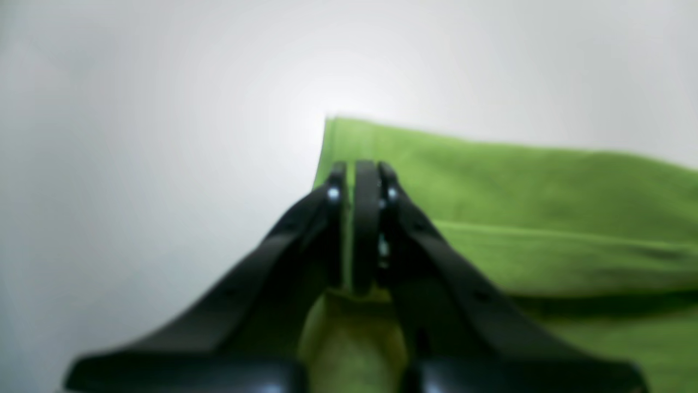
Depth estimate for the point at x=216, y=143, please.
It's 17.2 centimetres away.
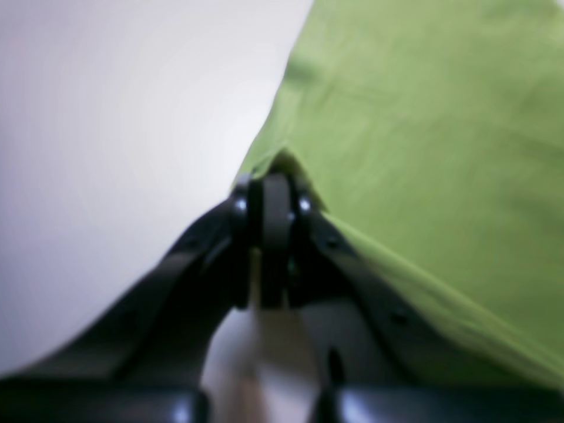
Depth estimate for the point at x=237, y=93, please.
It's 22.5 centimetres away.
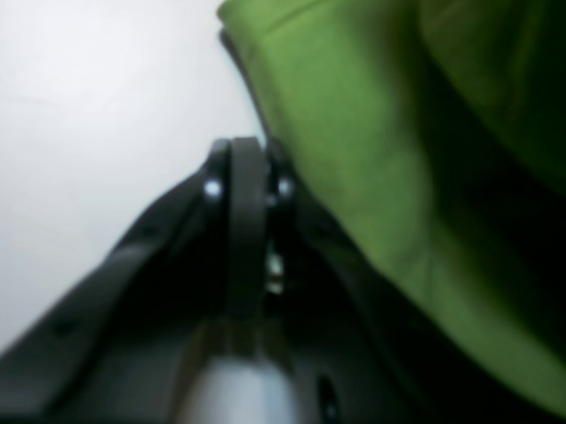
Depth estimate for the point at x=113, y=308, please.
It's 6.3 centimetres away.
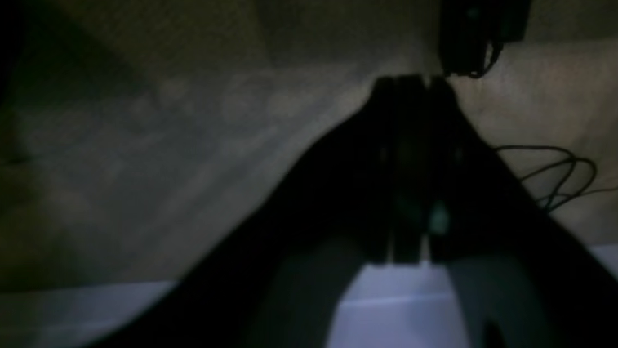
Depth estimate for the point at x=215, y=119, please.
It's 82.7 centimetres away.
